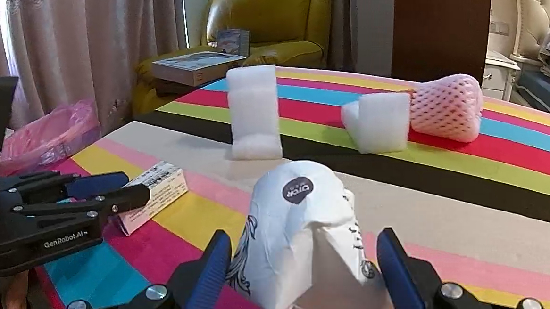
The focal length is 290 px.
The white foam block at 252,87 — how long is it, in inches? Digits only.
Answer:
3.7
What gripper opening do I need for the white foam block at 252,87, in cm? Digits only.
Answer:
4.9
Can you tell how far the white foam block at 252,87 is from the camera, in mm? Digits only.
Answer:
280
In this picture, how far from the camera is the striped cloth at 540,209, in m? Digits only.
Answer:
0.191
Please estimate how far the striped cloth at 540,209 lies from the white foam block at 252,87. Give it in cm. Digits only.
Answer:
29.8
